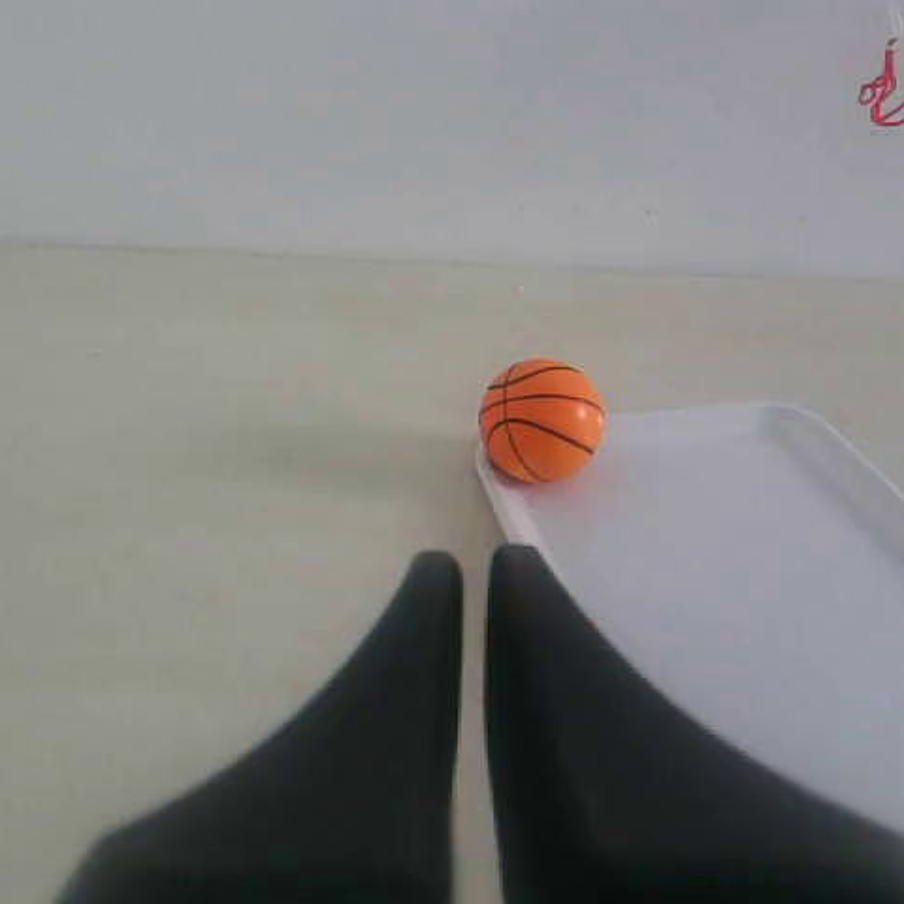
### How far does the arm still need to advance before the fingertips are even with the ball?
0.291 metres

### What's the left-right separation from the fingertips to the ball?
right: 0.029 metres

